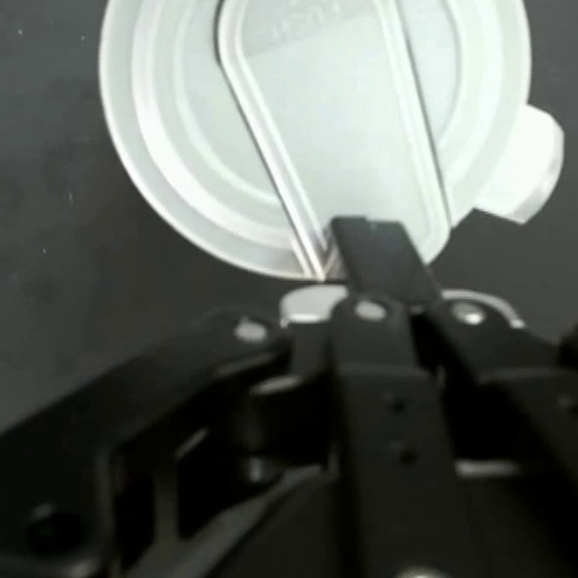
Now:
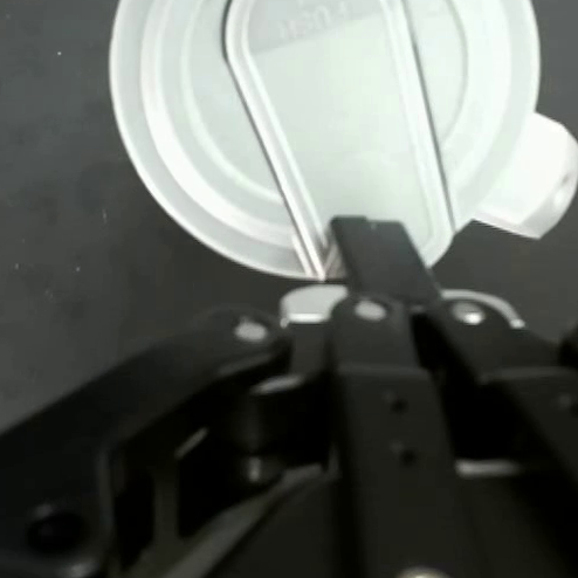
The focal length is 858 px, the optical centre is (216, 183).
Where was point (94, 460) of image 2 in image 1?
on the gripper
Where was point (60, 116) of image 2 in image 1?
[22, 96]
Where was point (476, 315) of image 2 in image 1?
on the gripper
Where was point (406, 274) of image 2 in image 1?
on the gripper
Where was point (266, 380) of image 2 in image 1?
on the gripper
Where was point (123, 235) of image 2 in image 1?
[89, 217]
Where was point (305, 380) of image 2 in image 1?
on the gripper
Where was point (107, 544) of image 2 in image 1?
on the gripper
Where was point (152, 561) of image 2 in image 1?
on the gripper
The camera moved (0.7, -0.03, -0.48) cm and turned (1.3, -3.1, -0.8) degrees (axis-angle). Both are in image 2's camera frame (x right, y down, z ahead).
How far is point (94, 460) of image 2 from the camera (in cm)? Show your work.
Same point in image 1: it moves with the camera, so can't triangulate
Estimated depth ≈ 9.3 cm
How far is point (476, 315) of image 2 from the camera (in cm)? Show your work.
Same point in image 1: it moves with the camera, so can't triangulate
Estimated depth ≈ 12.8 cm
